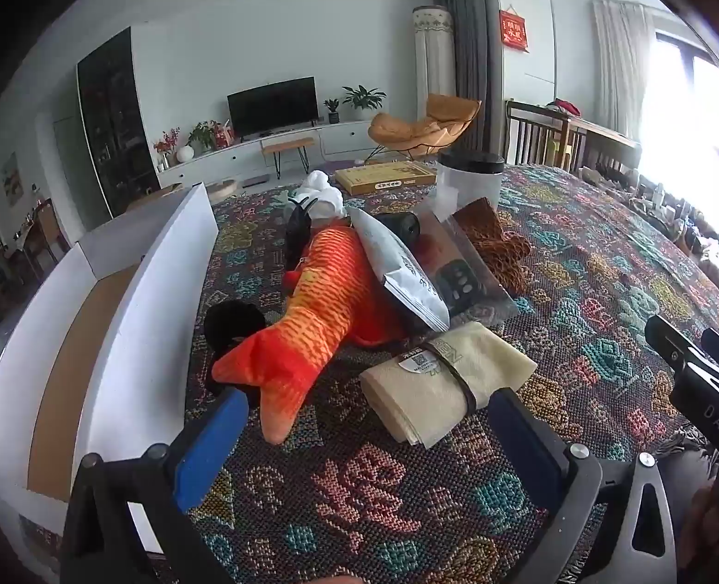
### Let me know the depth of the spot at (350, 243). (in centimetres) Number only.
22.6

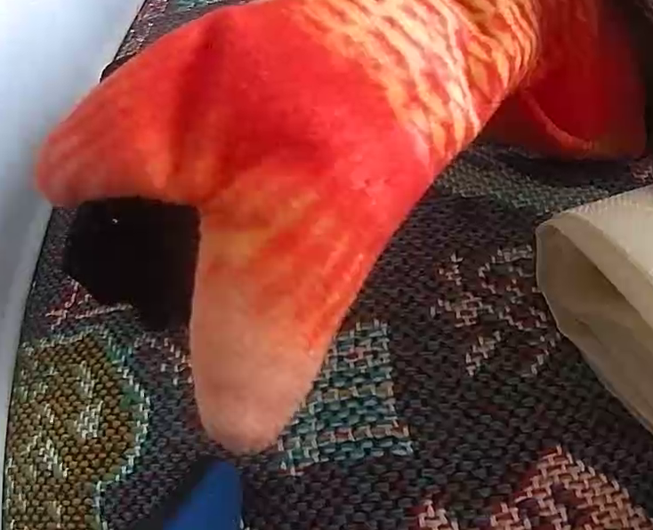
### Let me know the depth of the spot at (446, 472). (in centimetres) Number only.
10.8

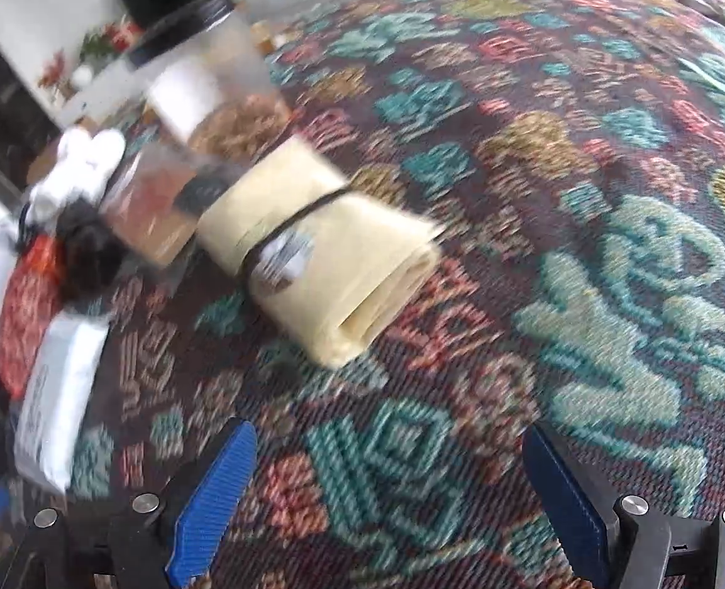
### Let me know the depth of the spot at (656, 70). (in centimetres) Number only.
21.1

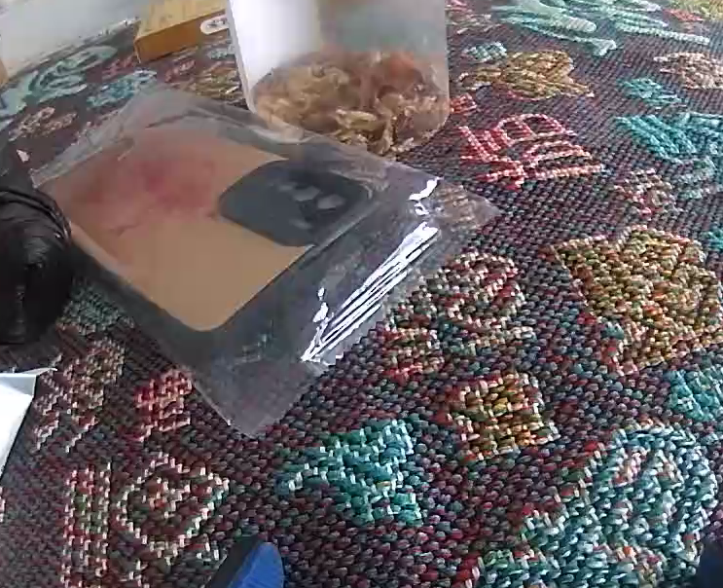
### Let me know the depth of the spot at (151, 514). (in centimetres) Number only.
13.4

